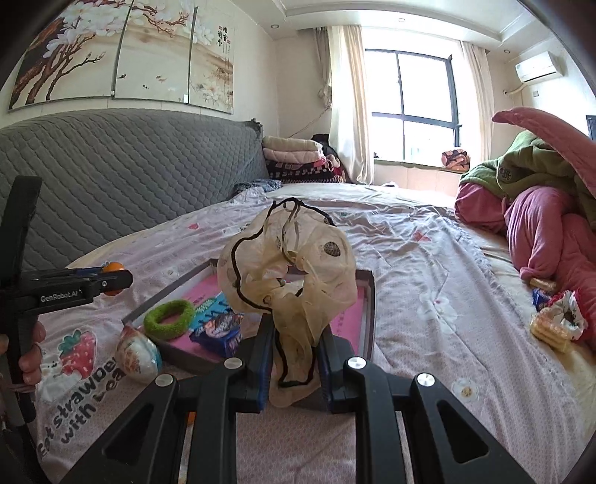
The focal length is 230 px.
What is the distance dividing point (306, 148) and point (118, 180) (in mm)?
1531

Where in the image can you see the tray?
[367,298]

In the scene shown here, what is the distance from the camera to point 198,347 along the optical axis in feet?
0.789

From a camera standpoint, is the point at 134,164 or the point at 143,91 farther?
the point at 143,91

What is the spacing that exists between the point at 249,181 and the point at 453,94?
3408 mm

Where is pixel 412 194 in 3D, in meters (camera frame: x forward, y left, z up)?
(1.264, -0.730, 0.416)

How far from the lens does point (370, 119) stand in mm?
2215

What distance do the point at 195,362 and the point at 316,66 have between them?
3209 mm

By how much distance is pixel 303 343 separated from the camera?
97 mm

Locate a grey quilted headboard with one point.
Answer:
(112, 179)

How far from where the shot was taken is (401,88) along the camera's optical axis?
244.3 cm

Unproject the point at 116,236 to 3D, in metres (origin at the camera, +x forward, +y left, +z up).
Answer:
(0.659, 0.672, 0.090)

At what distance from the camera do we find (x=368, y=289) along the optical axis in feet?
1.087

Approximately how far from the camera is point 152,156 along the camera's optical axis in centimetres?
79.7

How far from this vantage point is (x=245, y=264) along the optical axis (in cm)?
12.8

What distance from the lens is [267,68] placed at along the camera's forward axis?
205.1 cm

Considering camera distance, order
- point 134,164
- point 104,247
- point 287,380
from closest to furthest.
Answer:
point 287,380 → point 104,247 → point 134,164

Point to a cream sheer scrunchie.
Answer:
(287,268)

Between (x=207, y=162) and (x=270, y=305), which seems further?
(x=207, y=162)
